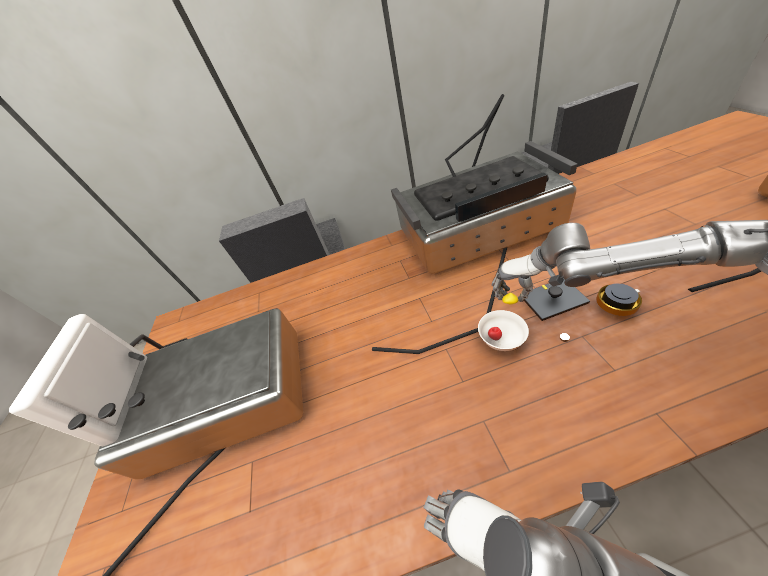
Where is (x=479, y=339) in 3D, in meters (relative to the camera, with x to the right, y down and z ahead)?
(0.328, 0.177, 1.037)

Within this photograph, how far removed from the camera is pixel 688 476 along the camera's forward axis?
1.264 metres

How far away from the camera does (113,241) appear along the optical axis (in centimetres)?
201.1

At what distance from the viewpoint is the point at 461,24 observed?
1746mm

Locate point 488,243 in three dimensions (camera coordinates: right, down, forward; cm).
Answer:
(43.2, -18.4, 124.7)

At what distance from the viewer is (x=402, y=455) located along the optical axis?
841 millimetres

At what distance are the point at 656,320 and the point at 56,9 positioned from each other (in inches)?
105.10

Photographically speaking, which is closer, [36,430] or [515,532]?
[515,532]

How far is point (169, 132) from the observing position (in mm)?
1710

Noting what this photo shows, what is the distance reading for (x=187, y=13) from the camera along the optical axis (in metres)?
1.433

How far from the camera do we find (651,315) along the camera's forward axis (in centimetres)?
96.2

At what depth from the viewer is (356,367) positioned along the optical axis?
1067mm

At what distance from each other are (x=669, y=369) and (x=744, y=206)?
2.934 ft

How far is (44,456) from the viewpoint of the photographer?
2.029 meters

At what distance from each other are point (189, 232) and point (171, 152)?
0.538 meters

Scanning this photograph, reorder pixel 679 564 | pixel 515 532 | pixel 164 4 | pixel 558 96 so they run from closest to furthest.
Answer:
pixel 515 532, pixel 679 564, pixel 164 4, pixel 558 96

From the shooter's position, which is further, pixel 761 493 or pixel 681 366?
pixel 761 493

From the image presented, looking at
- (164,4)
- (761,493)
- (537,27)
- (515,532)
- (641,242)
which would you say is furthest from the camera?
(537,27)

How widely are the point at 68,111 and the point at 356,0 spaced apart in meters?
1.582

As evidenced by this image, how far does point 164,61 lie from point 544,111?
2.397 m

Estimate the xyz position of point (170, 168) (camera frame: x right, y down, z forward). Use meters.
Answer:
(-1.291, -0.723, 1.826)

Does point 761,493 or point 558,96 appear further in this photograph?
point 558,96

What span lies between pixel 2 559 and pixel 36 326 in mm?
1969
